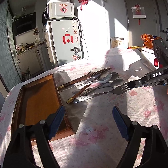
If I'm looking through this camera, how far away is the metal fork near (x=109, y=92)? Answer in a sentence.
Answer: The depth of the metal fork near (x=109, y=92) is 24.5 cm.
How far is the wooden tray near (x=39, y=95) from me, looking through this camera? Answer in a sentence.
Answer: The range from the camera to the wooden tray near (x=39, y=95) is 25.6 cm.
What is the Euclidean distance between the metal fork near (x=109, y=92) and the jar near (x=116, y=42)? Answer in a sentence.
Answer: The real-world distance between the metal fork near (x=109, y=92) and the jar near (x=116, y=42) is approximately 41.3 cm.
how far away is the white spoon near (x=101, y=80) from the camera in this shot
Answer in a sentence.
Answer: The camera sees the white spoon near (x=101, y=80) at a depth of 28.0 cm.
